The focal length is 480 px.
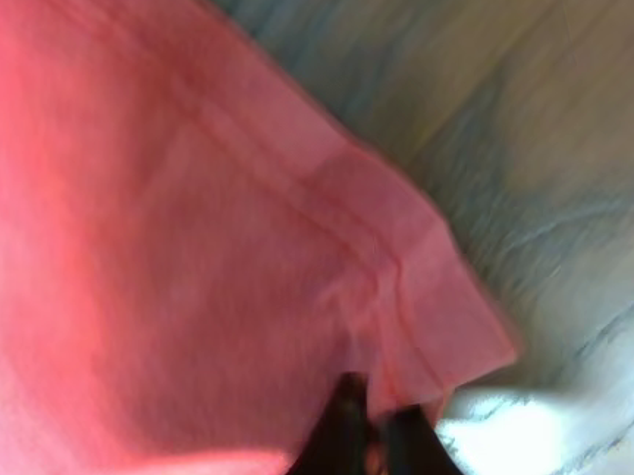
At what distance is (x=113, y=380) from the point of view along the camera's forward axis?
11.2 cm

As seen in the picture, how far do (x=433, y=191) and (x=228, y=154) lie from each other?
0.042m

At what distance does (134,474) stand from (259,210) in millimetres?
71

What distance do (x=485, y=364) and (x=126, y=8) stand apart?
0.103 meters

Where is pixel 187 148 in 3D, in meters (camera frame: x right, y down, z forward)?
(-0.026, -0.018, 0.100)

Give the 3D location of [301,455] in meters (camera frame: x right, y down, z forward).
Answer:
(-0.002, 0.029, 0.065)

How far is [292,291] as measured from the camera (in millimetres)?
100

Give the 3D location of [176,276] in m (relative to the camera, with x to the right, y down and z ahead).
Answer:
(-0.029, 0.008, 0.104)

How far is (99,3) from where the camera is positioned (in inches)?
3.91

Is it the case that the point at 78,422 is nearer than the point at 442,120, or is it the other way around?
the point at 442,120

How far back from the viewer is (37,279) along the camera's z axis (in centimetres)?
11.2

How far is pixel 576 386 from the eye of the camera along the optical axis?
9.6cm

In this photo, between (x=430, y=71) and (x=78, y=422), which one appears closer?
(x=430, y=71)

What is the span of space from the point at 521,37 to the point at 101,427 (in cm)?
12.4

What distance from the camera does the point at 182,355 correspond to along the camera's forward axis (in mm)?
107

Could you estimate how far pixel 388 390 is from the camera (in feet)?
0.321

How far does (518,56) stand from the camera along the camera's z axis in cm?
8.7

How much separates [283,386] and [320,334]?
0.048ft

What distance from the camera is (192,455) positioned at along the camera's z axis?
0.370 feet

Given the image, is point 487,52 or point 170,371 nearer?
point 487,52

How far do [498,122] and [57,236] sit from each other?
96 millimetres
